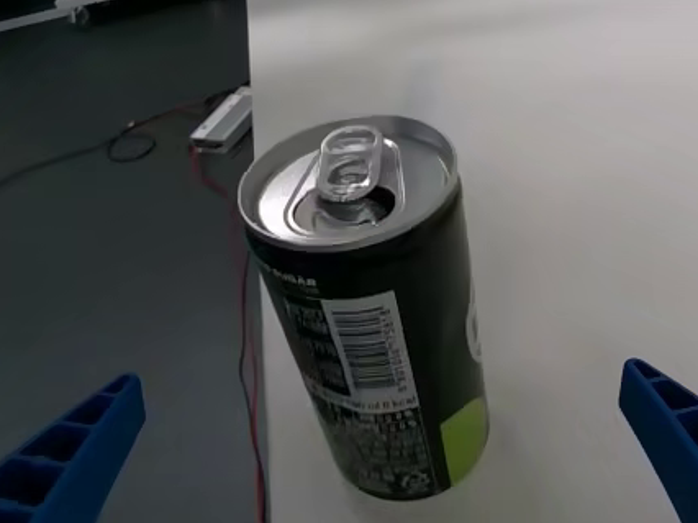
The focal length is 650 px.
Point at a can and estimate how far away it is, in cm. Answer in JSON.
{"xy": [364, 254], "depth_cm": 13.2}
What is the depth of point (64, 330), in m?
1.532
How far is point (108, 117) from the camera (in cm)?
245.7
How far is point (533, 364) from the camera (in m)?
0.223
